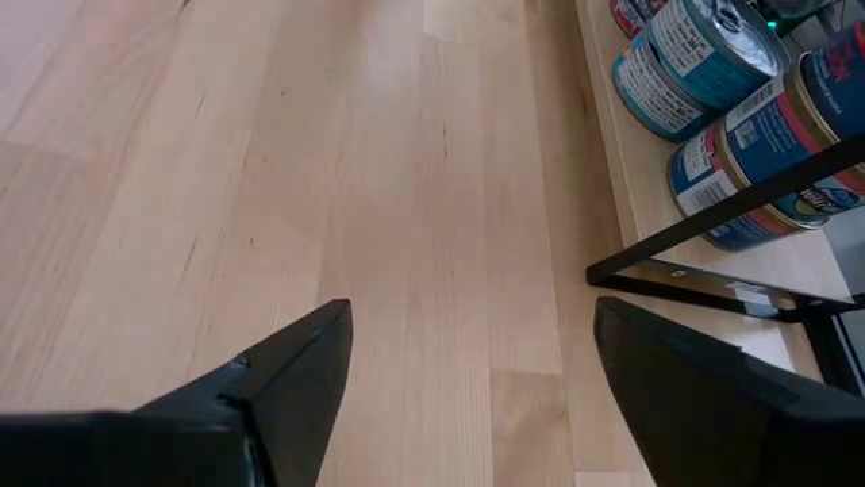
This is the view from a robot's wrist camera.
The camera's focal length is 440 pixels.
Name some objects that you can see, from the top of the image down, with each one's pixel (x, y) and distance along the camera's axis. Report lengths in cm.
- blue tin can: [718, 52]; 24.6 cm
- blue tin can: [644, 87]; 28.2 cm
- blue tin can: [779, 126]; 21.8 cm
- wooden shelf: [637, 158]; 27.9 cm
- blue tin can: [702, 173]; 25.6 cm

